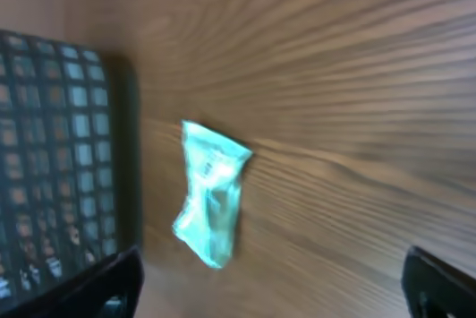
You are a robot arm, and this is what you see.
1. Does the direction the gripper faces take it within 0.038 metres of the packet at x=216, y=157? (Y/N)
N.
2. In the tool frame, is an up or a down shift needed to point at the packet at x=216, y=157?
Down.
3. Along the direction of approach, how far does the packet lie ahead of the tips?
Approximately 0.156 metres.
